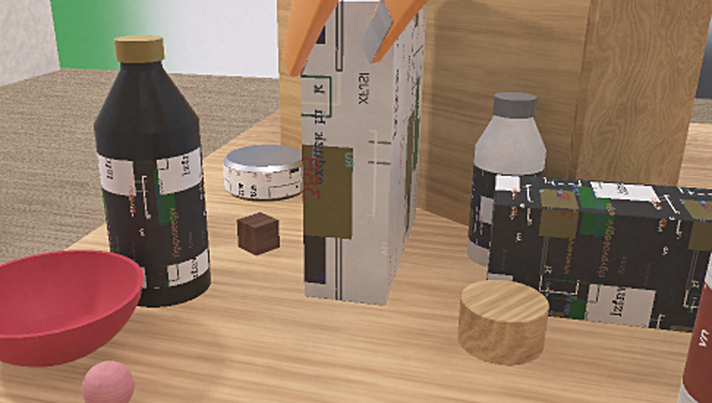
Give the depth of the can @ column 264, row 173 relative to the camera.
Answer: The can @ column 264, row 173 is at a depth of 62.2 centimeters.
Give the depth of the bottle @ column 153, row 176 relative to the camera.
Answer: The bottle @ column 153, row 176 is at a depth of 41.3 centimeters.
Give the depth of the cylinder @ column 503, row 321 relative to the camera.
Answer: The cylinder @ column 503, row 321 is at a depth of 38.0 centimeters.
